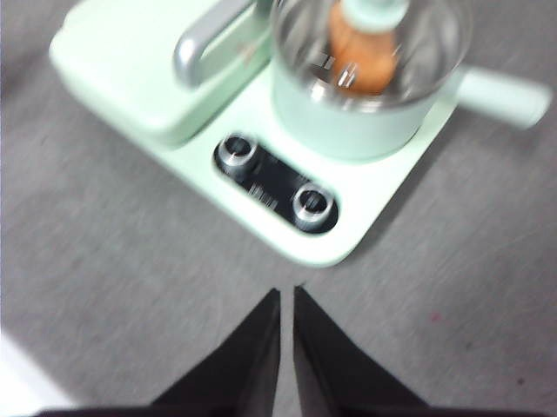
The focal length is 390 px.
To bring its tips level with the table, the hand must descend 25.6 cm.
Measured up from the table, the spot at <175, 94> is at 9.1 cm.
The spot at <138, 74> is 9.2 cm above the table.
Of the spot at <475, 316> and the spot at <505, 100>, the spot at <505, 100> is higher.
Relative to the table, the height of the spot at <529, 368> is 0.0 cm.
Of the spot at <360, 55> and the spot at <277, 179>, the spot at <360, 55> is higher.
